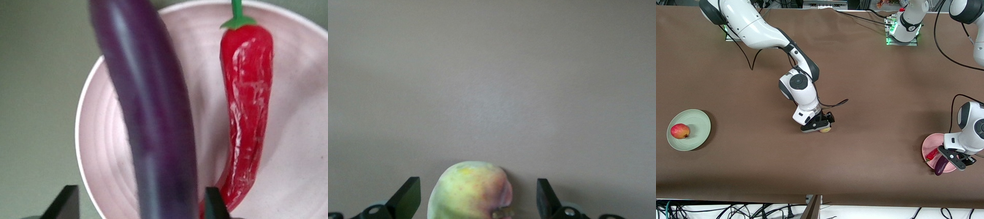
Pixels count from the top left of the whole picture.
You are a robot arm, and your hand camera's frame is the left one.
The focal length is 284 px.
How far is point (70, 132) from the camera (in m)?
0.23
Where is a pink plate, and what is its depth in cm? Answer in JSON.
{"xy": [326, 146], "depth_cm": 17.6}
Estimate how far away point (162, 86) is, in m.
0.14
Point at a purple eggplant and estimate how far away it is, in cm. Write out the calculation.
Pixel: (143, 116)
Endpoints: (124, 123), (189, 108)
Size in the image = √((189 − 124)² + (123 − 108)²) = 67 px
Actual size ≈ 3.5 cm
Distance = focal length × actual size / size in the image = 284 × 3.5 / 67 = 14.8 cm
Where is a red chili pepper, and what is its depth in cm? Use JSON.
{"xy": [245, 102], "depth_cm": 15.8}
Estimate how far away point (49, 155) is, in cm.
24.6
